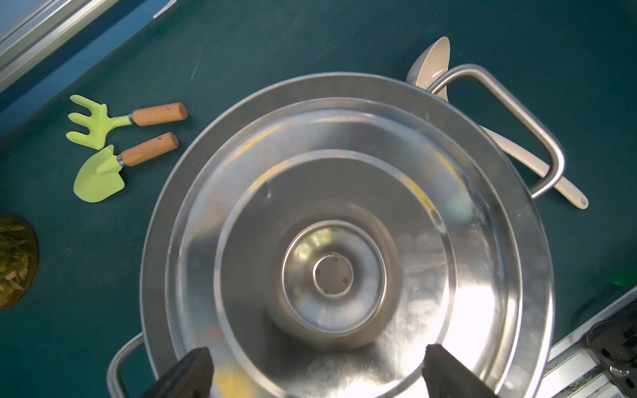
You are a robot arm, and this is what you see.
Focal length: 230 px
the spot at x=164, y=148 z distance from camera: 355 millimeters
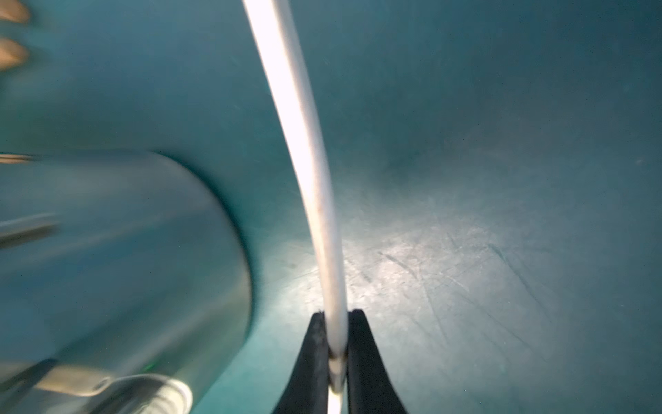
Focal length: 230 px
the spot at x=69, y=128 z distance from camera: 278 millimeters
